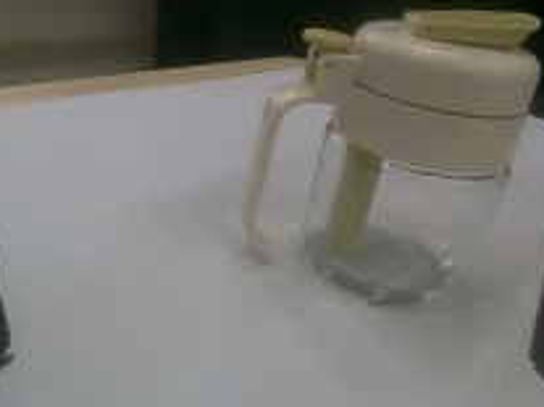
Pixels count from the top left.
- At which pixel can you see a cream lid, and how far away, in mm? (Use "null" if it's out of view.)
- column 434, row 87, 226 mm
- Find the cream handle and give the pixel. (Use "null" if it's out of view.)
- column 264, row 164
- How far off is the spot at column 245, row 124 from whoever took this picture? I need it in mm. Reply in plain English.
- The distance from the camera to the spot at column 245, row 124 is 460 mm.
